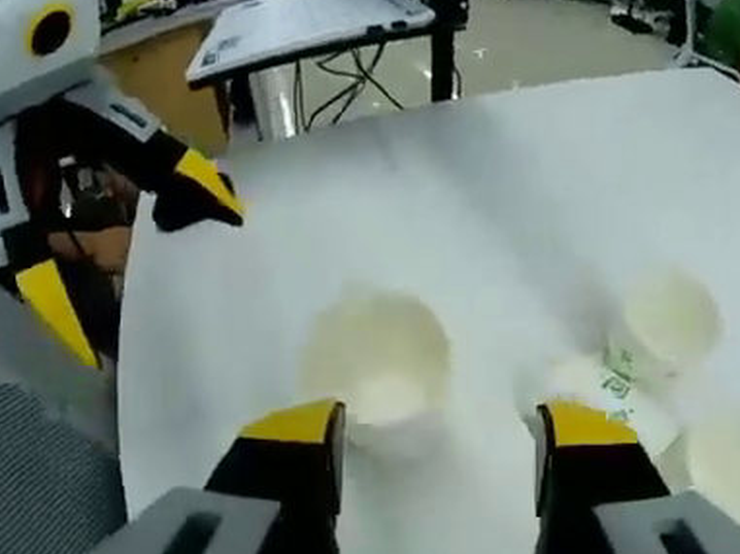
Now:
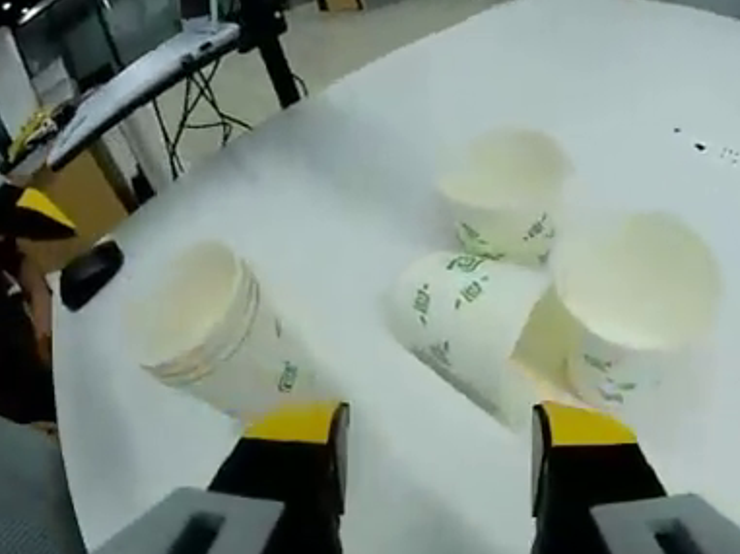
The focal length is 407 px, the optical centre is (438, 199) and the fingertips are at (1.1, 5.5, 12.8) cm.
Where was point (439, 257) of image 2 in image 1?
[593, 367]
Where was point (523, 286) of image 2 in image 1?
[658, 428]
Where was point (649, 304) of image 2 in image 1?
[735, 475]
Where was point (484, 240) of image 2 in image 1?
[632, 366]
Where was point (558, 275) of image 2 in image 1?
[684, 427]
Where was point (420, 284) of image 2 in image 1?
[575, 390]
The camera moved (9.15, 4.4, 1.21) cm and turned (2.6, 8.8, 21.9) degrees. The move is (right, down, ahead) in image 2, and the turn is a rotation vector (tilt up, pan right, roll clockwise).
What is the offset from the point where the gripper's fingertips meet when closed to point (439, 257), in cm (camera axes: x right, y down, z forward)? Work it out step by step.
Match in image 1: (593, 367)
Lens distortion: too large to triangulate
Depth ≈ 21.4 cm
Right of the camera = (x - centre x) * depth / focal length = (439 - 438) * 21.4 / 407 = 0.1 cm
Down from the camera = (y - centre y) * depth / focal length = (257 - 199) * 21.4 / 407 = 3.0 cm
From the fingertips = (right, down, depth) - fingertips = (0.1, 3.0, 21.4) - (1.1, 5.5, 12.8) = (-1.0, -2.5, 8.6) cm
If I closed now, would that point be between the fingertips? no
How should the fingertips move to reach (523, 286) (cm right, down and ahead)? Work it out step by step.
Match in image 1: (658, 428)
Lens distortion: too large to triangulate
Depth ≈ 17.1 cm
Right of the camera ≈ 3.7 cm
Down from the camera ≈ 3.8 cm
From the fingertips = (right, down, depth) - fingertips = (3.7, 3.8, 17.1) - (1.1, 5.5, 12.8) = (2.6, -1.7, 4.3) cm
If I closed now, would that point be between the fingertips? no
